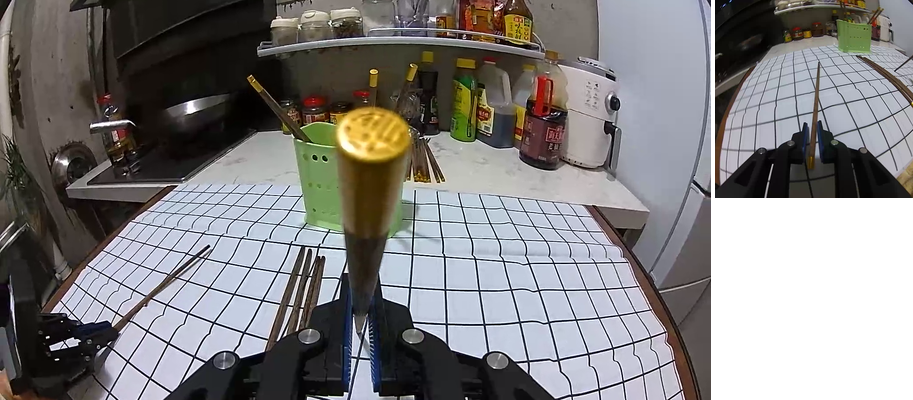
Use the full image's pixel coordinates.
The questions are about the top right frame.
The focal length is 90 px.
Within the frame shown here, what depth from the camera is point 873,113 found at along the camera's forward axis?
128 millimetres

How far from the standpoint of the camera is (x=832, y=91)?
0.17m

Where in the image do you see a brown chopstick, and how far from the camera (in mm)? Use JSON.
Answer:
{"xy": [815, 103], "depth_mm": 153}

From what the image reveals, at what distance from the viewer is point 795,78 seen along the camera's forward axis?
8.76 inches

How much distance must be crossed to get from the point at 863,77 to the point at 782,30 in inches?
29.77

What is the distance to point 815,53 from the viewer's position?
33.5cm

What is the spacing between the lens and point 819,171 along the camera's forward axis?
3.29 inches

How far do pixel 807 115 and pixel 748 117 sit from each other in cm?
12.1

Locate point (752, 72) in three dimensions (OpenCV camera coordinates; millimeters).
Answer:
(-257, -115, 320)

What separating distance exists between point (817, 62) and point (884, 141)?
10.26 inches

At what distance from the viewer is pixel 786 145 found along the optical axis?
7.0 centimetres

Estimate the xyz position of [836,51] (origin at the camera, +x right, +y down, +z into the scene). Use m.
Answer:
(0.091, -0.193, 0.339)

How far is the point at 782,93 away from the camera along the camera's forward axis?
0.614ft

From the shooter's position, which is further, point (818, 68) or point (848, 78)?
point (818, 68)

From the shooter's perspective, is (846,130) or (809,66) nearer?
(846,130)

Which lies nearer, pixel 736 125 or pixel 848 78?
pixel 736 125

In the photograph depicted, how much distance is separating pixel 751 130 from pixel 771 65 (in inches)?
10.28

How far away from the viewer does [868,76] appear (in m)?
0.20
